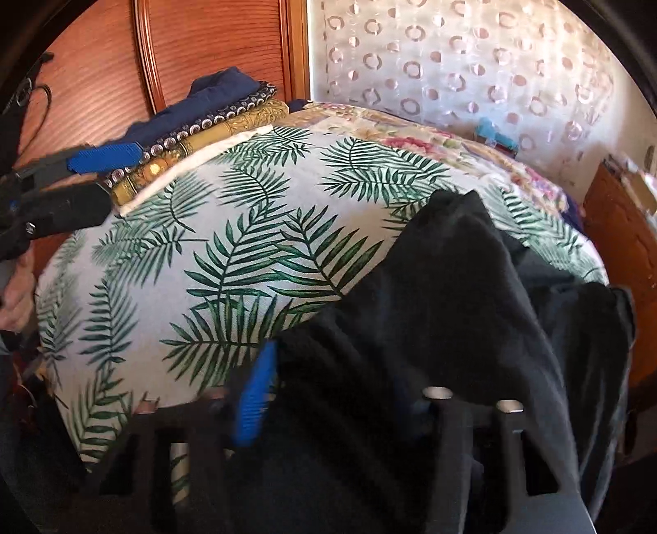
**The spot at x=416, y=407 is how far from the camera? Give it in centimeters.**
Roughly 6.6 cm

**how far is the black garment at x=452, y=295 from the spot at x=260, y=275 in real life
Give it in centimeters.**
Roughly 12.1 cm

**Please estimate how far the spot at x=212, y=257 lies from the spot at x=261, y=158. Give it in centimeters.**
Roughly 16.2 cm

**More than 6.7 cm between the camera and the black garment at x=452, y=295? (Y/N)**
Y

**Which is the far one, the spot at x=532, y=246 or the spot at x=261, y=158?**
The spot at x=261, y=158

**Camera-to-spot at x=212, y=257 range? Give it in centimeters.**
Roughly 17.7 cm

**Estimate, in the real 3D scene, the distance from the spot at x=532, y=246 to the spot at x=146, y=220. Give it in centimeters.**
Roughly 38.2 cm

